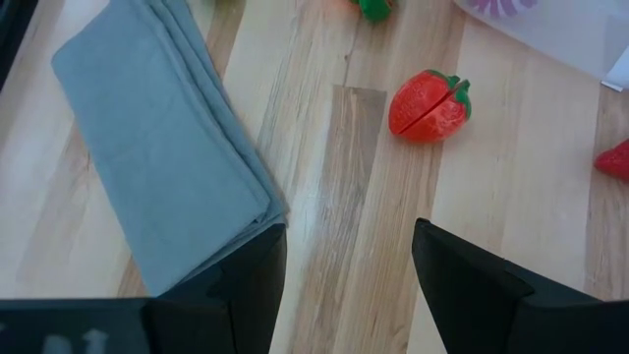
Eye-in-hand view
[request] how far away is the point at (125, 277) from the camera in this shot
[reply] 0.239 m.
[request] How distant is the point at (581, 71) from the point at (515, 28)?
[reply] 0.050 m.
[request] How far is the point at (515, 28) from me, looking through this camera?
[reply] 0.215 m.
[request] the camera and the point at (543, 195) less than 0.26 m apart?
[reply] Yes.
